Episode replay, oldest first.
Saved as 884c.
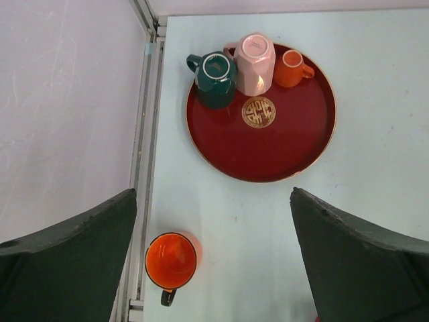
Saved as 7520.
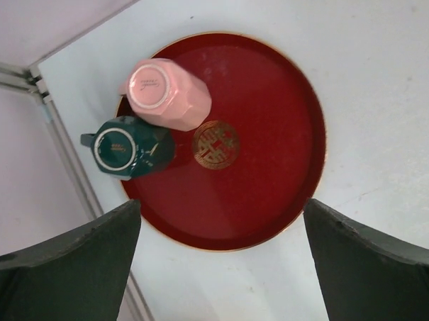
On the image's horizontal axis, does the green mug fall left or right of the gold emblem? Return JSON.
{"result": "left"}
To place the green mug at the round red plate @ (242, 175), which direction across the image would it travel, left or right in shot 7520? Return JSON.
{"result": "right"}
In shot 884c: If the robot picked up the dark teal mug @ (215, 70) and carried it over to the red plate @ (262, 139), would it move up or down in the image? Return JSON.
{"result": "down"}
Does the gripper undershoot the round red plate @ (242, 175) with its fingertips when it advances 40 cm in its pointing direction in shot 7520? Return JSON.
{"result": false}
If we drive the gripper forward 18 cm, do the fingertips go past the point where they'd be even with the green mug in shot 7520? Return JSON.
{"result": true}
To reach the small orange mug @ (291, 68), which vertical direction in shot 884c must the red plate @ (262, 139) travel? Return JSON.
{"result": "up"}
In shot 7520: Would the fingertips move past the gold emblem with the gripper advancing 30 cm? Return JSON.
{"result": true}
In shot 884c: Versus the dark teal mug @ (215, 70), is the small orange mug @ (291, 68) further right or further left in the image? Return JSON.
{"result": "right"}
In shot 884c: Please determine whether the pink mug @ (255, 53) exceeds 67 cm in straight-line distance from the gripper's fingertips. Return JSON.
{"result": false}
